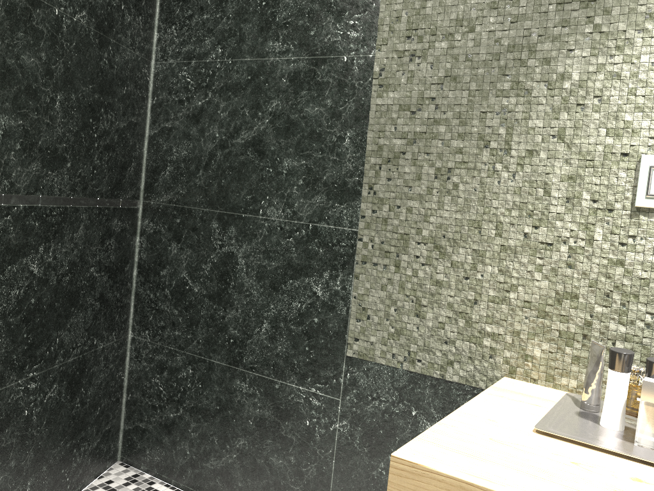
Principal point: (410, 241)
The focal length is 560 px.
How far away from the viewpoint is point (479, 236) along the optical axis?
1578 mm

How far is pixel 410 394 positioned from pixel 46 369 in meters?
1.16

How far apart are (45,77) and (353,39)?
906mm

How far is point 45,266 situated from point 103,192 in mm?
370

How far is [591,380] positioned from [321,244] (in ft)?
3.09

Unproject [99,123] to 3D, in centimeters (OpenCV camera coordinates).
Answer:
(-106, -40, 190)

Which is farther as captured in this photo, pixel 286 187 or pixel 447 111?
pixel 286 187

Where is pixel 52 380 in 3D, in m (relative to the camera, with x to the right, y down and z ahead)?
(-1.16, 0.45, 1.80)

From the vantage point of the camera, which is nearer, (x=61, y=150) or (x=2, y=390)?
(x=2, y=390)

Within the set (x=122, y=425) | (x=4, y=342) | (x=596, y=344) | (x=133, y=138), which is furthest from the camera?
(x=122, y=425)

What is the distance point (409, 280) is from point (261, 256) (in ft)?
1.92

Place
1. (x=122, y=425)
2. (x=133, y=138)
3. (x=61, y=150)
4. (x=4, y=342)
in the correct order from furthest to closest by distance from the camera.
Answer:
(x=122, y=425) → (x=133, y=138) → (x=61, y=150) → (x=4, y=342)

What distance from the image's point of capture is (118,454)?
229 cm

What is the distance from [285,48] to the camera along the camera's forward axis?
1908 mm

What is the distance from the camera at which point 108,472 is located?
2.21m

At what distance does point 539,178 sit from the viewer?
1502mm

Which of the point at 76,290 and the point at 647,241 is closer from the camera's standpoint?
the point at 647,241

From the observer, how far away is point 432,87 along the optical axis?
1649 mm

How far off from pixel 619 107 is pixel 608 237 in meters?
0.33

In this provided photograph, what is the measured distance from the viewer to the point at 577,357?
4.77 feet

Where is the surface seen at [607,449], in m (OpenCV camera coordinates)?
(0.38, 0.40, 1.08)

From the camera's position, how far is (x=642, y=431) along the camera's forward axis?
1166 cm

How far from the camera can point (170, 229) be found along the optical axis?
7.11 ft
